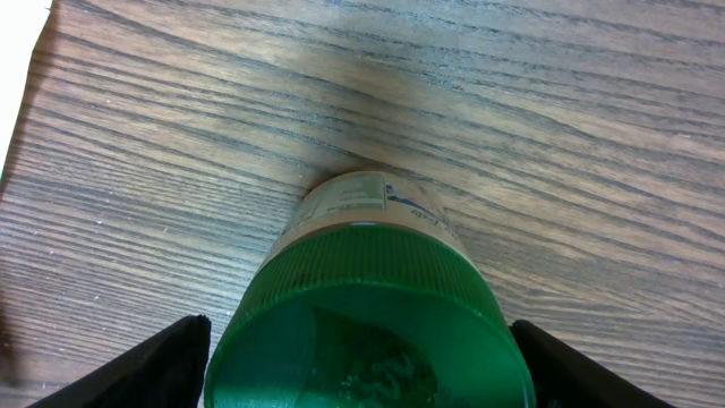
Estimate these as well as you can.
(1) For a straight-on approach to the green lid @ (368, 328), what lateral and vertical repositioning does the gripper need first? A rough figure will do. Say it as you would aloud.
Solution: right by zero centimetres, then up by two centimetres
